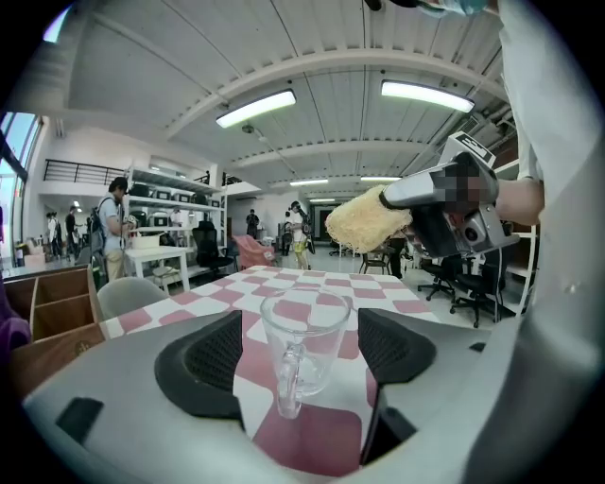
The spot at pixel (240,212) is how far from the camera? Roughly is fine. Use a full sentence.

The camera depth at the spot at pixel (240,212) is 5.4 m.

distance from the spot at pixel (356,207) to the spot at pixel (423,211)? Roughly is fine. Use a full sentence.

From the spot at pixel (356,207) to the spot at pixel (423,211) it is 0.1 m.

the depth at the spot at pixel (235,191)? Roughly is fine. Use a full sentence.

The distance between the lens and the spot at pixel (235,191) is 5.1 m.

Hey, which is nearer the camera, the spot at pixel (418,286) or the spot at pixel (380,168)? Use a full sentence.

Of the spot at pixel (418,286) and the spot at pixel (380,168), nearest the camera position is the spot at pixel (418,286).

By what amount is the spot at pixel (191,271) deeper than the spot at pixel (356,207)? Roughly is fine. Use a full sentence.

Along the viewing axis, the spot at pixel (191,271) lies beyond the spot at pixel (356,207) by 2.1 m.

Next, the distance between the spot at pixel (235,191) and the spot at pixel (240,212). Roughly is fine. Use a full sentence.

From the spot at pixel (235,191) to the spot at pixel (240,212) it is 0.8 m.

Report the point-to-point distance between the spot at pixel (418,286) and the spot at pixel (191,271). Roughly is fine. Use a full sentence.

Going straight from the spot at pixel (418,286) to the spot at pixel (191,271) covers 4.1 m.

